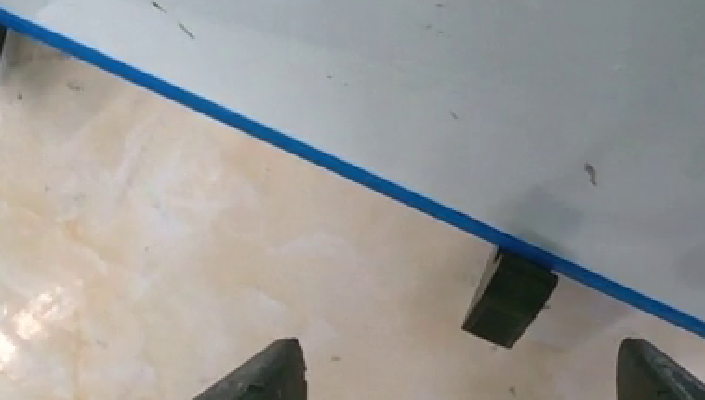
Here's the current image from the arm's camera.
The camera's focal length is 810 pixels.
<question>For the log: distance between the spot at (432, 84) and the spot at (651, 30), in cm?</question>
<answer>About 4.4 centimeters</answer>
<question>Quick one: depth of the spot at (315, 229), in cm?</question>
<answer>About 21.4 centimeters</answer>
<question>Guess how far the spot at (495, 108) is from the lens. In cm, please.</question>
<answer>About 13.3 centimeters</answer>
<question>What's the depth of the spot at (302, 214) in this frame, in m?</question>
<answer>About 0.214 meters</answer>
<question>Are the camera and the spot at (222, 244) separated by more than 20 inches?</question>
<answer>Nope</answer>
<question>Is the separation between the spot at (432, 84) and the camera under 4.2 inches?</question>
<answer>Nope</answer>
